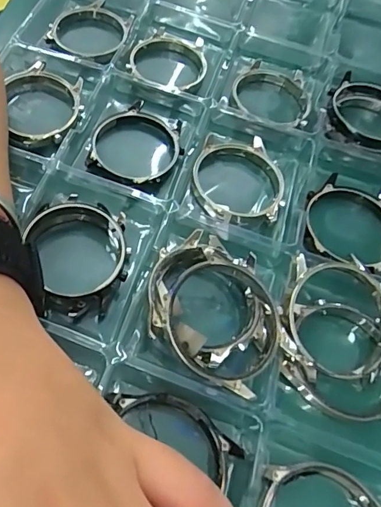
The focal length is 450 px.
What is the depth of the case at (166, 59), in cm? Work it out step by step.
Edge pixels: (132, 47), (205, 76)
Actual size ~ 4.7 cm
Size in the image = sqrt((205 - 132)**2 + (76 - 47)**2) = 79 px
Depth = focal length * actual size / size in the image = 450 * 4.7 / 79 = 26.8 cm
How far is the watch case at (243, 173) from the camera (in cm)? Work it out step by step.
Edge pixels: (191, 178), (283, 178)
Actual size ~ 4.7 cm
Size in the image = 283 - 191 = 92 px
Depth = focal length * actual size / size in the image = 450 * 4.7 / 92 = 23.0 cm
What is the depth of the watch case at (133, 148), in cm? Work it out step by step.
Edge pixels: (88, 150), (180, 150)
Actual size ~ 4.8 cm
Size in the image = 180 - 88 = 92 px
Depth = focal length * actual size / size in the image = 450 * 4.8 / 92 = 23.5 cm
